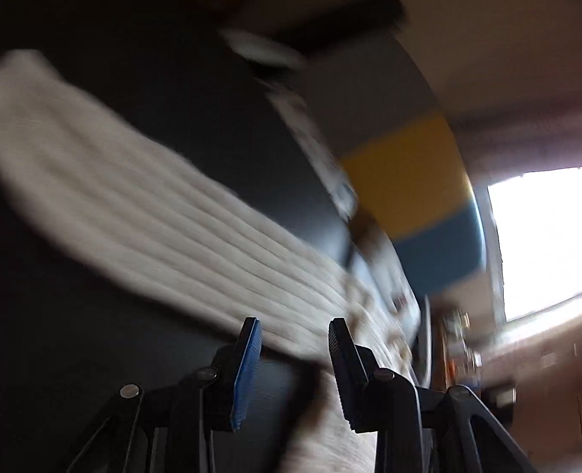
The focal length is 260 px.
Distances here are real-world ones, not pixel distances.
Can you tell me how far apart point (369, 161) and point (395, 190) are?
5.57 inches

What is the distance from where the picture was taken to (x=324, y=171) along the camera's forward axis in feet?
2.15

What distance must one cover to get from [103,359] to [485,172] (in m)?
1.22

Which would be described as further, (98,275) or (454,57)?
(454,57)

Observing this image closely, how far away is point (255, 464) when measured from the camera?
0.14m

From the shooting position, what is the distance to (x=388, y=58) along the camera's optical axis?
2.189ft

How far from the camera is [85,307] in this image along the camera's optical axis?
4.21 inches

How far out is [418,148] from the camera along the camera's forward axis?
78.7cm

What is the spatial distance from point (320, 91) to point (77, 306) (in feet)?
2.82

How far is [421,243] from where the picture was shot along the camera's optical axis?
94.2 centimetres

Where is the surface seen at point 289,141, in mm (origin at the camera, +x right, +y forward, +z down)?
(-3, 374, -143)

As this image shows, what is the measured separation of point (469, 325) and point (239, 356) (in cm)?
179.0

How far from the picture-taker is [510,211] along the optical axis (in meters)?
1.03

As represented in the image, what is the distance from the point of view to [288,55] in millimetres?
617

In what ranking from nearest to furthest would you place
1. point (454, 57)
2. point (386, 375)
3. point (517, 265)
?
point (386, 375) < point (454, 57) < point (517, 265)

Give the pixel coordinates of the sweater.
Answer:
[130, 213]

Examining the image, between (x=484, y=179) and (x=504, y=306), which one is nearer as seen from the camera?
(x=484, y=179)

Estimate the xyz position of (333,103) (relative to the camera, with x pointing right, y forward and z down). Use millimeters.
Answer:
(137, 772, -442)
